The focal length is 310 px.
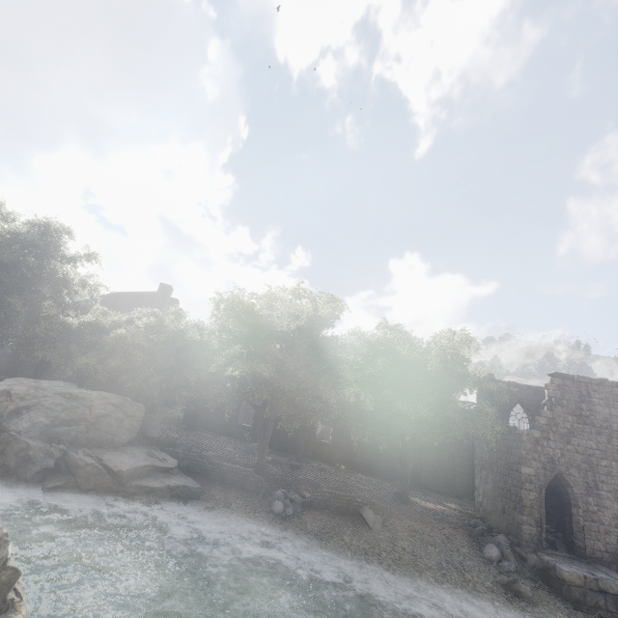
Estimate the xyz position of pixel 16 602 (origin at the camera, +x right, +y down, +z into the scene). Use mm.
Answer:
(-5572, 5591, 5895)

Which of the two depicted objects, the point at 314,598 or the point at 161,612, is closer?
the point at 161,612

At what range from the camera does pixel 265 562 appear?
11.8m

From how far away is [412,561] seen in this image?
13.9 meters

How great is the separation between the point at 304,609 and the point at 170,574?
4573 millimetres

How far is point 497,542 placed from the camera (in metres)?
16.7

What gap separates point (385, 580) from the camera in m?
12.3

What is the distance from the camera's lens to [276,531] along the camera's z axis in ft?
45.2

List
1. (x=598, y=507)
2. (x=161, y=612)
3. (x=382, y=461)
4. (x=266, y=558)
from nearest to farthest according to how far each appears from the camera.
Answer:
(x=161, y=612), (x=266, y=558), (x=598, y=507), (x=382, y=461)

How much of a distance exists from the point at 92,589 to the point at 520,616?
15476 mm

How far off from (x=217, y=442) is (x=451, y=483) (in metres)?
22.4

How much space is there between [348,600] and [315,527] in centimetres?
399

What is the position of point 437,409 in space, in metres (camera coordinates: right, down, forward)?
(8.49, 6.65, 20.36)

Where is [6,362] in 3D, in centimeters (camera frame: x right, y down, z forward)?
(-2977, 527, 3039)

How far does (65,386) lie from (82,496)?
18.8 feet

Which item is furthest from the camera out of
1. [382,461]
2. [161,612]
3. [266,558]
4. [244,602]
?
[382,461]

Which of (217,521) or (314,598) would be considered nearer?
(314,598)

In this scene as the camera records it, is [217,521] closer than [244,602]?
No

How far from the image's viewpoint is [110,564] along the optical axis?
995 centimetres

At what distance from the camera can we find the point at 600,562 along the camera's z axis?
1602 cm

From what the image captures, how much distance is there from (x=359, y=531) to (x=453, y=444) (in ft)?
65.2

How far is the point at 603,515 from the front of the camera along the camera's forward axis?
54.7 feet

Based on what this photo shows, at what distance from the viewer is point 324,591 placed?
1101cm
